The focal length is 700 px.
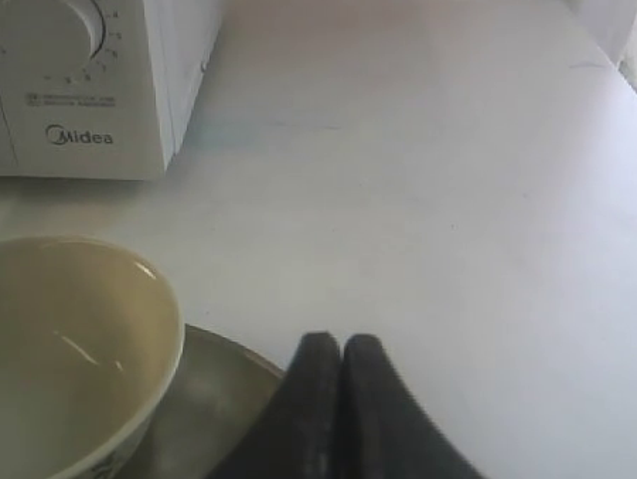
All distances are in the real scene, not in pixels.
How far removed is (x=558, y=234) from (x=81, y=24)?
11.23 inches

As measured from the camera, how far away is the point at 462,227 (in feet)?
1.347

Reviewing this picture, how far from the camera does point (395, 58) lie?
60.7cm

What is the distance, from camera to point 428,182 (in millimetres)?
449

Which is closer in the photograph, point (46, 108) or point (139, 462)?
point (139, 462)

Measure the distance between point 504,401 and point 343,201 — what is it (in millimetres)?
167

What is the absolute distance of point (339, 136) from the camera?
0.495m

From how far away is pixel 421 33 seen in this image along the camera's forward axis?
658 mm

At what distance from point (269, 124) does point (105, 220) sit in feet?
0.496

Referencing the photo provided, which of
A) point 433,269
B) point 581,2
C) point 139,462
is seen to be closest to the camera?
point 139,462

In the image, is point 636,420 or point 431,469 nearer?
point 431,469

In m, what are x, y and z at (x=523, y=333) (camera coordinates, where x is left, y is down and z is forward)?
(-0.100, 0.046, 0.341)

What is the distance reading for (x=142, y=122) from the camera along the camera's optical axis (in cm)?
39.6

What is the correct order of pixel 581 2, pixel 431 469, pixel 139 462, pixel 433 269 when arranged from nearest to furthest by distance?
pixel 431 469 → pixel 139 462 → pixel 433 269 → pixel 581 2

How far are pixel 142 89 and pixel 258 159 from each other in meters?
0.106

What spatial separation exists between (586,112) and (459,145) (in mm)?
122

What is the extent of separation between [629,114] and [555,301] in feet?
0.809

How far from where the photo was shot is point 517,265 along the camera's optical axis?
15.08 inches

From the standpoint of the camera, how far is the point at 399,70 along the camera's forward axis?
23.17 inches

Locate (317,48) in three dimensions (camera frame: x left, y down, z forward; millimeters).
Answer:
(1, -171, 619)

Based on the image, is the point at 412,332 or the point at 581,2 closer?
the point at 412,332

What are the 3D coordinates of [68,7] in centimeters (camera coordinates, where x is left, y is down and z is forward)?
(12.2, -11.3, 34.0)

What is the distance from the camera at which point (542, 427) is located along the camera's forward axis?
297 millimetres
